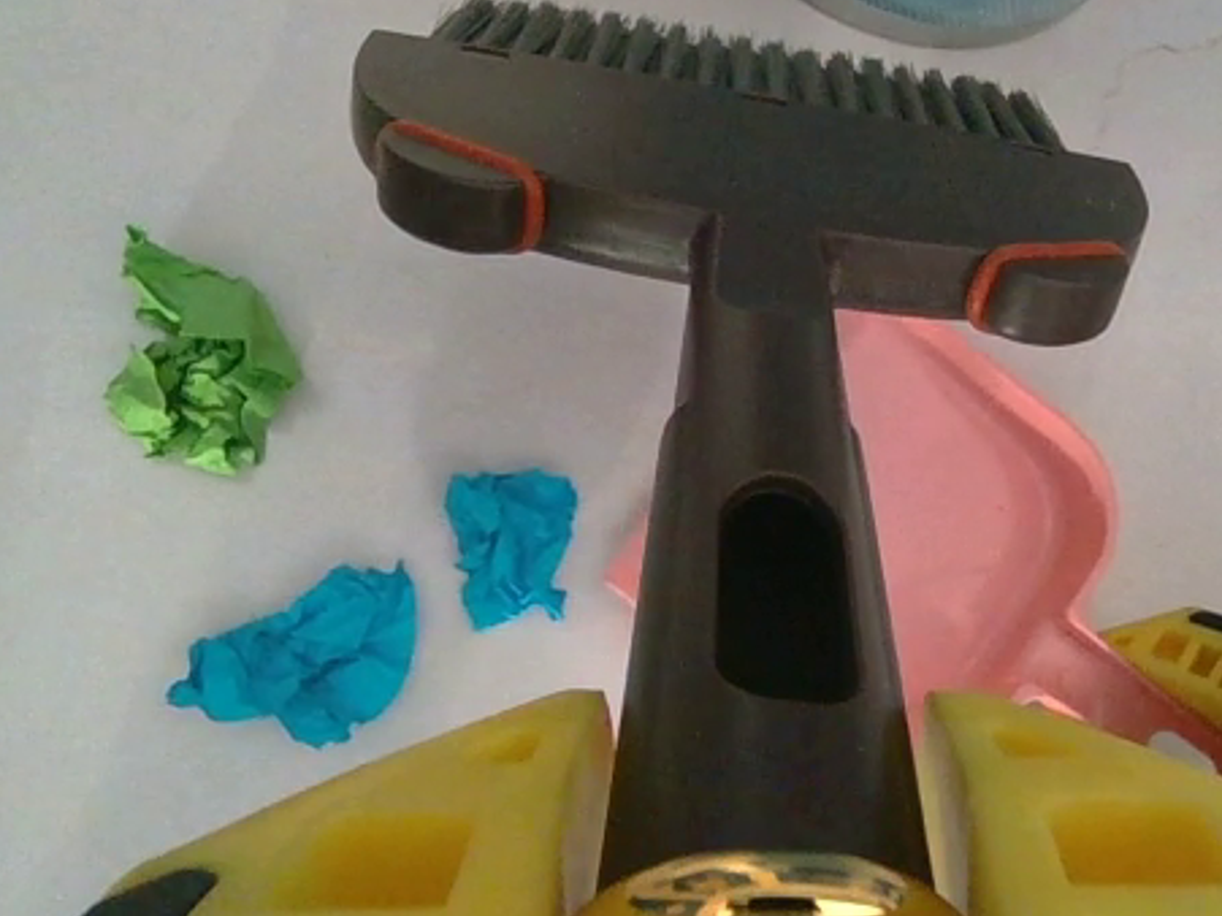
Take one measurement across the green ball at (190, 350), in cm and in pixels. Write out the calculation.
Actual size ≈ 5.6 cm
Edges: (143, 445), (227, 278)
Size in the image = √((227 − 143)² + (445 − 278)²) = 187 px
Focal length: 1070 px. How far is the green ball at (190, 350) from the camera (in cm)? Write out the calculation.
Depth = focal length × actual size ÷ size in the image = 1070 × 5.6 ÷ 187 = 32.0 cm
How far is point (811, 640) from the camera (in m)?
0.091
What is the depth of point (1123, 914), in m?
0.060
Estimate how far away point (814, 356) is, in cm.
12.6
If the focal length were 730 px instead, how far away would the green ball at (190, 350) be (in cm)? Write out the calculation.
Depth = focal length × actual size ÷ size in the image = 730 × 5.6 ÷ 187 = 21.9 cm
